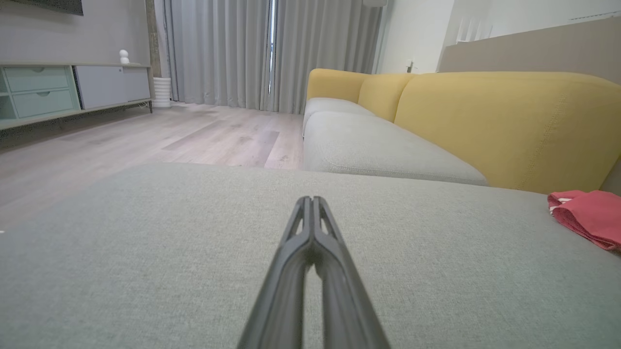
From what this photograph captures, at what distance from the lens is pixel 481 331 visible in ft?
0.656

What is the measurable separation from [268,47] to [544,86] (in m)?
3.444

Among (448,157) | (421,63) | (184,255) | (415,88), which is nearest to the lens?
(184,255)

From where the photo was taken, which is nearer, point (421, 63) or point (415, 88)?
point (415, 88)

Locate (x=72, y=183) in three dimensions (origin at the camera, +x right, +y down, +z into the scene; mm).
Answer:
(-1113, -2, 1060)

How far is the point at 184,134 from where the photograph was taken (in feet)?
6.441

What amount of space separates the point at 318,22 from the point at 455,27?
7.152 feet

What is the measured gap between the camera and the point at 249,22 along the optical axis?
322.2 cm

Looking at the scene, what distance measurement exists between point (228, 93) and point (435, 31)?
286.6cm

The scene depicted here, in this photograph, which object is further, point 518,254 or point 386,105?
point 386,105

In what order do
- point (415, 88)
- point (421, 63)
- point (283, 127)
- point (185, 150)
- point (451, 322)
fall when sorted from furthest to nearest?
point (283, 127)
point (421, 63)
point (185, 150)
point (415, 88)
point (451, 322)

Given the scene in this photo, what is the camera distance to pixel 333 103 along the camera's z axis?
2089 mm

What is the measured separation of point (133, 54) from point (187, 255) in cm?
344.0

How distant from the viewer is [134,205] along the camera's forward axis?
31.4cm

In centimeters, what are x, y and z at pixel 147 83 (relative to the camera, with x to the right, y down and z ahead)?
(-174.4, -108.7, 247.2)

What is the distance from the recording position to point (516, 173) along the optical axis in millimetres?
700

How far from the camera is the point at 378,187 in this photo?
0.441 meters

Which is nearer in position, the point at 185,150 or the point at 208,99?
the point at 185,150

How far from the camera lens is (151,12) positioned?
2642mm

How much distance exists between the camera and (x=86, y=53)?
6.701 ft

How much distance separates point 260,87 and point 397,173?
3.381m

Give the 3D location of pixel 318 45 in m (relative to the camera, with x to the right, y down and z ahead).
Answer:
(0.123, -1.992, 3.347)

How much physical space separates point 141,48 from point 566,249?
3.808m
